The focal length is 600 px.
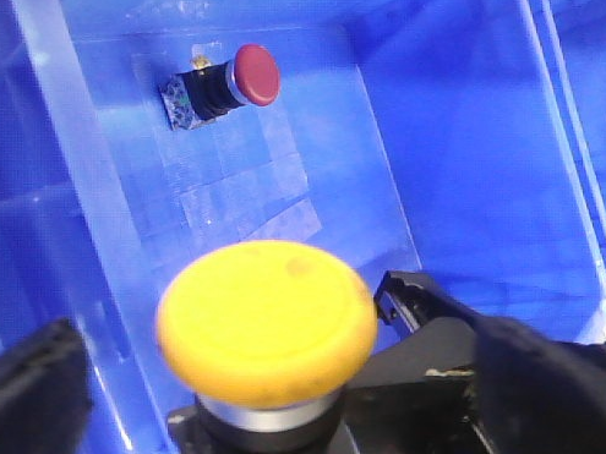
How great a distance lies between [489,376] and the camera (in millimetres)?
114

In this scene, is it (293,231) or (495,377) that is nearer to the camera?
(495,377)

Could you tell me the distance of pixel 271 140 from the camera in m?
0.458

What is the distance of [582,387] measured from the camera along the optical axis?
3.43 inches

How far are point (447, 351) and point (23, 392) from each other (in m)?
0.152

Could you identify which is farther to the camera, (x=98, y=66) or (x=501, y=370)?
(x=98, y=66)

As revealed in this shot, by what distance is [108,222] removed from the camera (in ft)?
0.579

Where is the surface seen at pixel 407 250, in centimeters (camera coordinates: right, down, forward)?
(9.9, 2.2, 58.1)

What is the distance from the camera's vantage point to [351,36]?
1.820 ft

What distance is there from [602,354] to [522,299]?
0.347 m

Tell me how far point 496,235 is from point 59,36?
457 millimetres

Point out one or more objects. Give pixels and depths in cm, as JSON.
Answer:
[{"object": "red button", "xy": [255, 74], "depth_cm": 35.7}, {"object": "blue box", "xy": [437, 138], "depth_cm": 56.1}]

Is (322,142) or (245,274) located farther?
(322,142)

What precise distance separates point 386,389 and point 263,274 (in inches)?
3.58

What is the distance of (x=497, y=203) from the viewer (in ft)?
1.791

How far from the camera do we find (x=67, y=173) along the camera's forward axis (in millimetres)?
178

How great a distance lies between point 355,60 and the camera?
562 millimetres

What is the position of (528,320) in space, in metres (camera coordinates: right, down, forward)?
(0.195, 0.080, 0.535)
